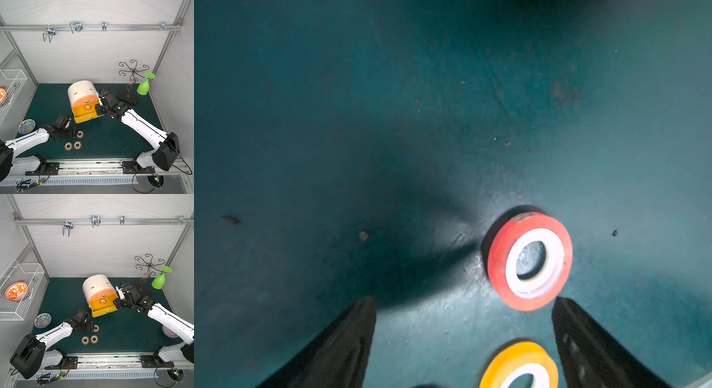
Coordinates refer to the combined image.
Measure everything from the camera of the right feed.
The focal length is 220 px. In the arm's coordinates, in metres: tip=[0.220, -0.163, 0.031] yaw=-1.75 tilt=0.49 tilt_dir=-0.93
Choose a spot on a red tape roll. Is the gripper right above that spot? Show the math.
Red tape roll: pixel (498, 255)
Where the gripper would land: (451, 286)
Offset right in the picture ~ 0.025 m
Offset up in the picture ~ 0.015 m
Picture right, in the arm's axes = (cos(yaw), sin(yaw)) = (cos(-1.75), sin(-1.75)) = (-0.178, -0.984)
Picture up, in the arm's axes = (-sin(yaw), cos(yaw)) = (0.984, -0.178)
Move = offset right * picture right + offset up * picture up = 0.025 * (-0.178, -0.984) + 0.015 * (0.984, -0.178) = (0.010, -0.027) m
Goal = tip + move = (0.220, -0.163) + (0.010, -0.027) = (0.230, -0.190) m
Distance to move = sqrt(0.010**2 + (-0.027)**2) = 0.029 m
Lined up (within 0.02 m)? 0.029 >= 0.02, so no
